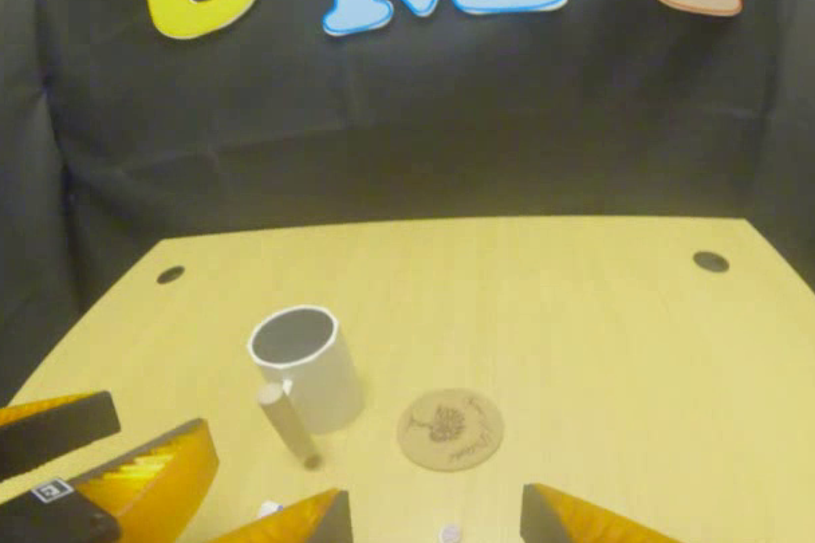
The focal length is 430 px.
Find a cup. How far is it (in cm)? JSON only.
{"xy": [329, 380], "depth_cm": 32.5}
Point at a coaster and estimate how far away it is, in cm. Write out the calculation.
Pixel: (453, 423)
Edges: (397, 430), (502, 430)
Apparent span = 502 − 397 = 105 px
Actual span ≈ 8.8 cm
Distance = focal length × actual span / apparent span = 430 × 8.8 / 105 = 36.0 cm
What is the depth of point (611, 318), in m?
0.46
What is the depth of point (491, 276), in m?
0.56
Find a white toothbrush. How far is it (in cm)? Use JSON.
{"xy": [453, 530], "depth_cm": 26.7}
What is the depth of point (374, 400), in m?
0.39
